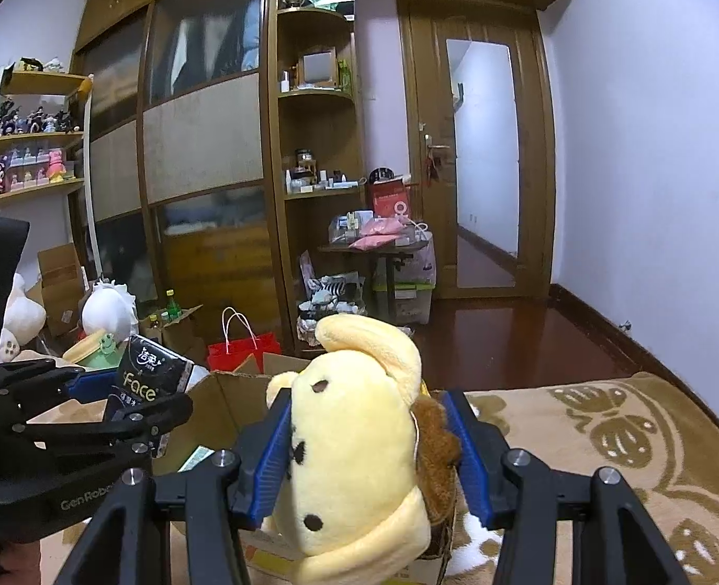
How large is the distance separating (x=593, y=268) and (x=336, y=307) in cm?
136.8

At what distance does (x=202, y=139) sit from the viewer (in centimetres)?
116.9

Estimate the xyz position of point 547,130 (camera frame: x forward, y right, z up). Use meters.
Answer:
(1.545, 1.120, 1.009)

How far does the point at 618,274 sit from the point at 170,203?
2.19 m

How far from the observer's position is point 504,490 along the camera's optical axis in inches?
2.44

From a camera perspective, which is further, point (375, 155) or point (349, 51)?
point (375, 155)

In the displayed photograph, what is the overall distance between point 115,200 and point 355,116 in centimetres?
128.6

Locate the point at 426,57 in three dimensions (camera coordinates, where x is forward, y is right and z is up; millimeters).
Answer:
(1490, 372, 1372)

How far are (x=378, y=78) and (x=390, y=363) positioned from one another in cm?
191.5

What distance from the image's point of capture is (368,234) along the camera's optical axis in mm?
1138

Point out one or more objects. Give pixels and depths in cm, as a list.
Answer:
- cardboard box (226,404): 31.1 cm
- tissue pack (150,378): 15.3 cm
- yellow dog plush (357,462): 8.7 cm

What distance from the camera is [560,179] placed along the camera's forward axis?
1.64m

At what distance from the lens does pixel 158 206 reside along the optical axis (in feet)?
4.22

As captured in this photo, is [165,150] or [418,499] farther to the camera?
[165,150]

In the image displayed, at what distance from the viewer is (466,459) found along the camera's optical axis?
82 millimetres

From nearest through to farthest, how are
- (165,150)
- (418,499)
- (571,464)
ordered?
(418,499)
(571,464)
(165,150)

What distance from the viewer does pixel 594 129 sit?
1.19 metres

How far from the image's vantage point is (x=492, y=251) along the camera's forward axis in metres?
1.87
